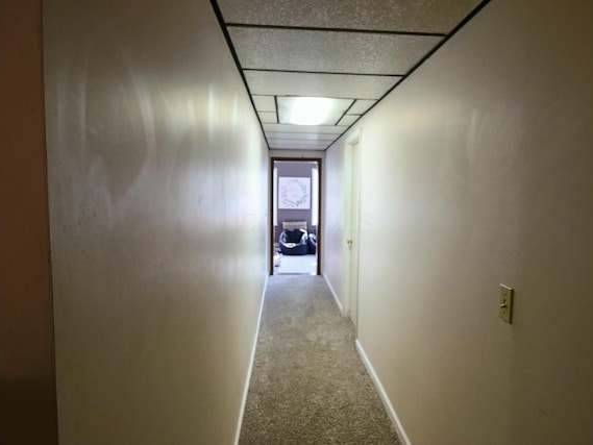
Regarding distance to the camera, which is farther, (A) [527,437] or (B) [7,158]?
(A) [527,437]

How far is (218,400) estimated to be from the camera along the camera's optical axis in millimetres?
1388

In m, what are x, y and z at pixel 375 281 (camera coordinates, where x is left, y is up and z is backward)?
(-0.65, -0.49, -2.54)

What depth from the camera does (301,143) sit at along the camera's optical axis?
4.68m

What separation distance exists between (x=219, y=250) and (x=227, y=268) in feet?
0.74

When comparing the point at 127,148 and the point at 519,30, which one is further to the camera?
the point at 519,30

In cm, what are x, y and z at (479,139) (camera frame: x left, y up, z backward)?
(-70, 32, -116)

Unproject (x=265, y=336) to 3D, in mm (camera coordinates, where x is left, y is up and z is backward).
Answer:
(317, -1170, -3237)

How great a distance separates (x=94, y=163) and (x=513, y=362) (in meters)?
1.24

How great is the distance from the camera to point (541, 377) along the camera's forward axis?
87cm

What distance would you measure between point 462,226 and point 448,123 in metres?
0.47

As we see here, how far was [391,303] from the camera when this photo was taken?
2.15m

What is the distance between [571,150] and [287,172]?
26.3ft

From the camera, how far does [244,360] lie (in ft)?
7.31

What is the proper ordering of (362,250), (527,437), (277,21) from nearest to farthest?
(527,437) < (277,21) < (362,250)

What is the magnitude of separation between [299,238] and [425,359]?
6835mm

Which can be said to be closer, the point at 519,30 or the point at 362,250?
the point at 519,30

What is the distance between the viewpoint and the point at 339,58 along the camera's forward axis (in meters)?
1.61

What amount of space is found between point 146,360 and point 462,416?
1267 millimetres

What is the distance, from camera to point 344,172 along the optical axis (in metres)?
3.78

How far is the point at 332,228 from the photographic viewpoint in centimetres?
464

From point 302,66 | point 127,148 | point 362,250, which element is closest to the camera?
point 127,148

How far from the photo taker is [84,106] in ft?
1.51
